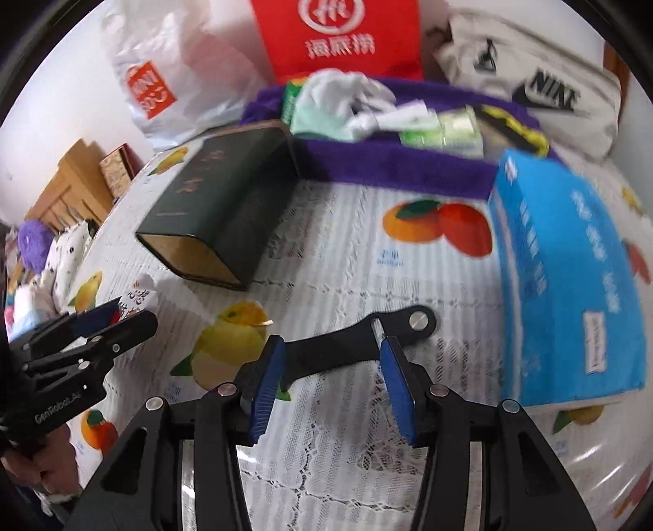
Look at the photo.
point [399, 271] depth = 0.15m
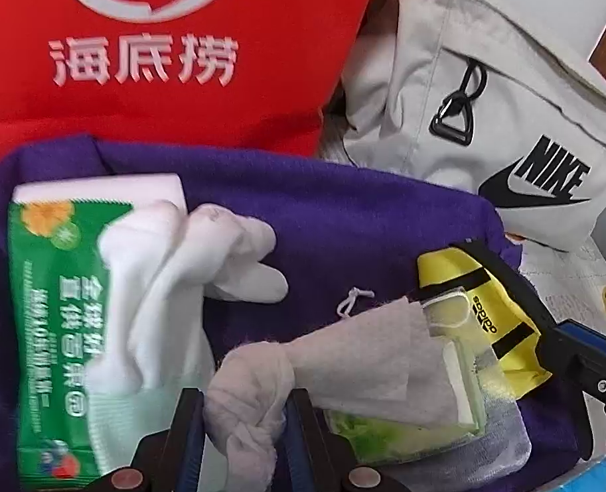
point [152, 58] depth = 0.18m
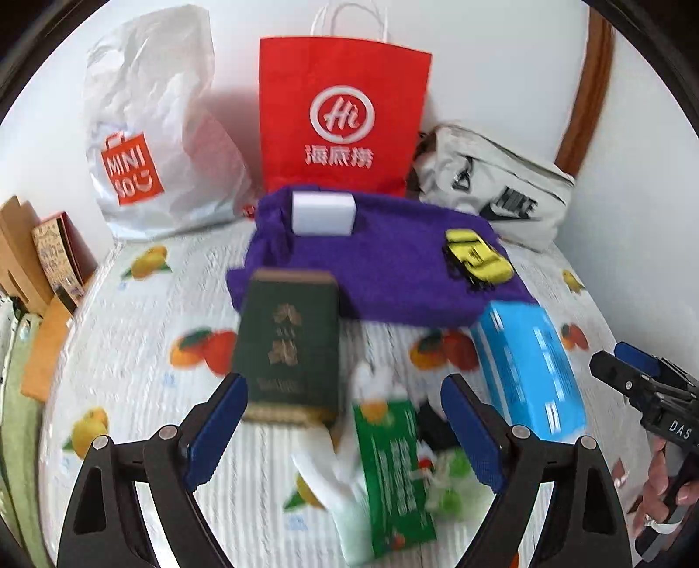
point [267, 455] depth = 0.19m
